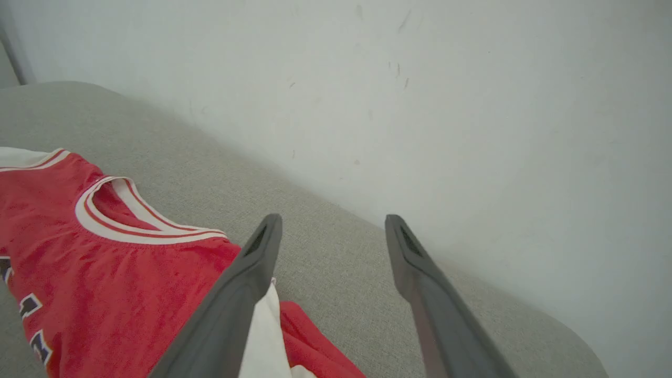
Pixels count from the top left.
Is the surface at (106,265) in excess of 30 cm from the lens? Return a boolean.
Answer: False
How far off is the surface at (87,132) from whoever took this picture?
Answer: Roughly 37.5 cm.
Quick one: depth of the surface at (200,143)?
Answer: Roughly 44.4 cm.
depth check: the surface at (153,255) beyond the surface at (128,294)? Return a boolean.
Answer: True
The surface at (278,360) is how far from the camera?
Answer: Roughly 18.0 cm.
